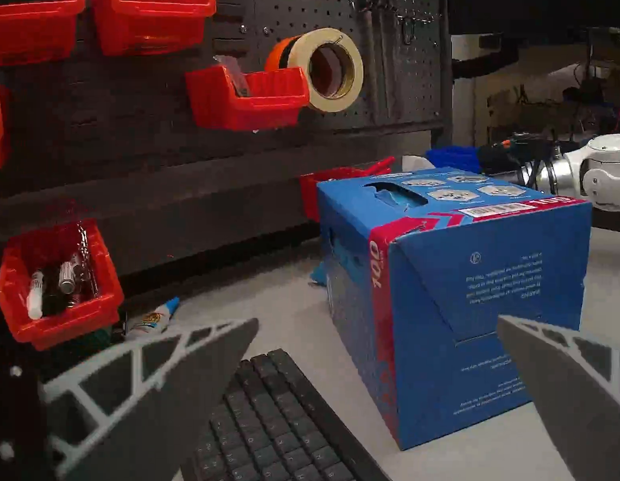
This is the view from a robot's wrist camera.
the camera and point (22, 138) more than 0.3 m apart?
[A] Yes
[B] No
A
